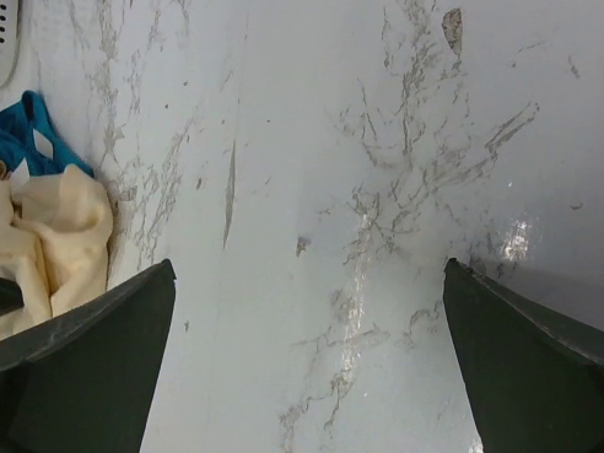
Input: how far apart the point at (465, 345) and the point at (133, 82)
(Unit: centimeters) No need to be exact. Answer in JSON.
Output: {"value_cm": 27}
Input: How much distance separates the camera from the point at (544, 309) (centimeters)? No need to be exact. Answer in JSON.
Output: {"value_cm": 10}
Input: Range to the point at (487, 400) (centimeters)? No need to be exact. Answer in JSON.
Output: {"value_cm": 12}
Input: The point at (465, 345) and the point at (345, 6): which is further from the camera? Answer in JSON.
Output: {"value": "point at (345, 6)"}
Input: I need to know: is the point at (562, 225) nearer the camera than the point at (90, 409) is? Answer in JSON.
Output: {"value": false}
